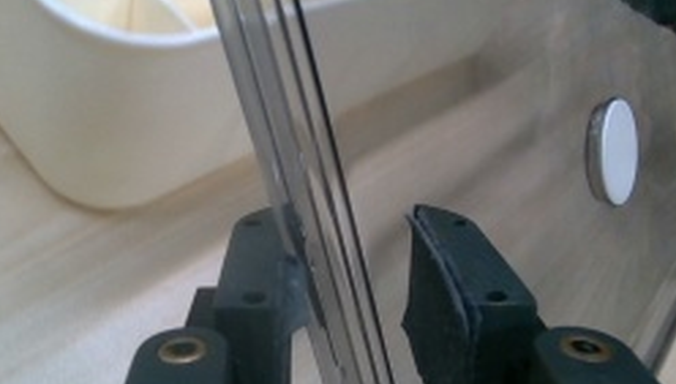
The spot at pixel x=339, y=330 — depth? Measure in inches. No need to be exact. It's 3 in away.
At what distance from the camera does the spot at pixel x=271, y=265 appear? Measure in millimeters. Approximately 85 mm.
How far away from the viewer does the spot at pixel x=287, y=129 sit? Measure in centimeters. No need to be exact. 8 cm, roughly.
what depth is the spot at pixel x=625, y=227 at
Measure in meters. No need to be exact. I'd say 0.24 m.
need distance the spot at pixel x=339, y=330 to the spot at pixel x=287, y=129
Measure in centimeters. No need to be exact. That's roughly 3 cm.
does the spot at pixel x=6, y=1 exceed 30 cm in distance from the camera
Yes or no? No
